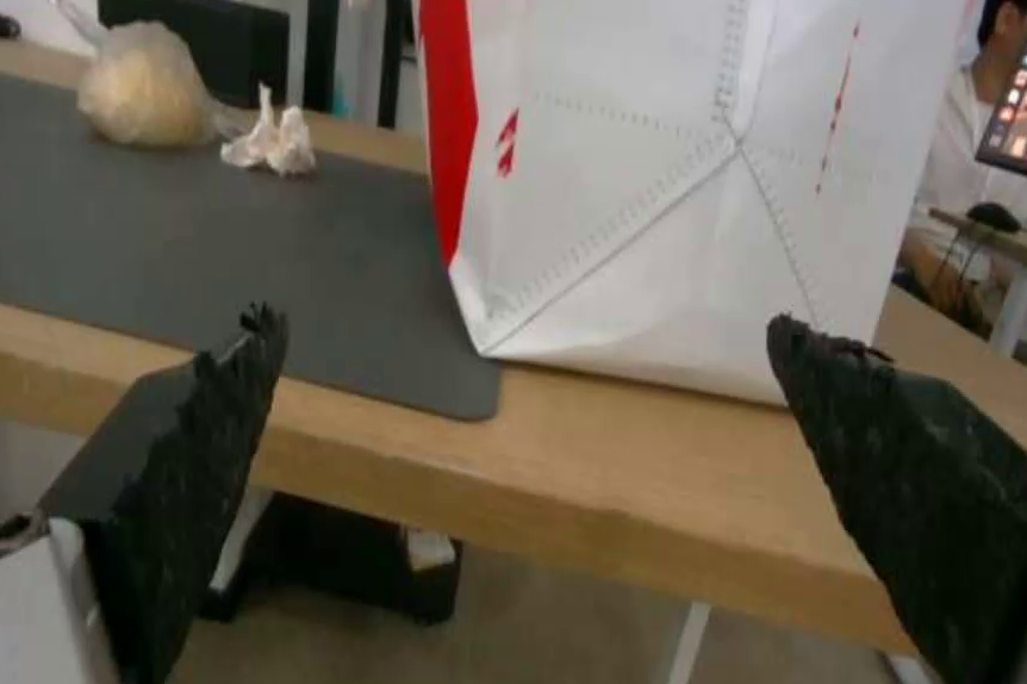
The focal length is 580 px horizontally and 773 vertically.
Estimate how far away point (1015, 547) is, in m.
0.072
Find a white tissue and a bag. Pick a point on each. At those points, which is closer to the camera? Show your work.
White tissue: pixel (282, 147), depth ≈ 48.2 cm
Bag: pixel (683, 95), depth ≈ 25.6 cm
Comparison: 25.6 < 48.2
Closer: bag
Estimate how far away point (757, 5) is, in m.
0.249
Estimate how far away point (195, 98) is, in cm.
49.7
